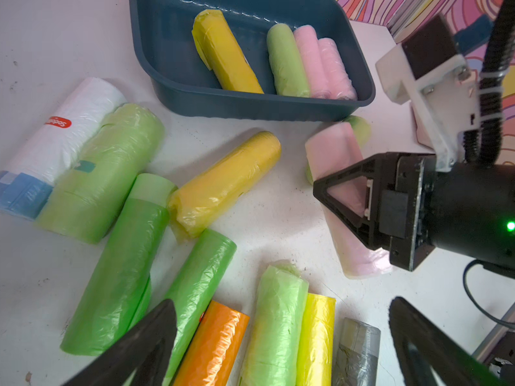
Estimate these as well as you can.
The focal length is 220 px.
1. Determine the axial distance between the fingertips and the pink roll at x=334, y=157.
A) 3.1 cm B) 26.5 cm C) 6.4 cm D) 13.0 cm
D
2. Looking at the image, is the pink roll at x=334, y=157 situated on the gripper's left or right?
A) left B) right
B
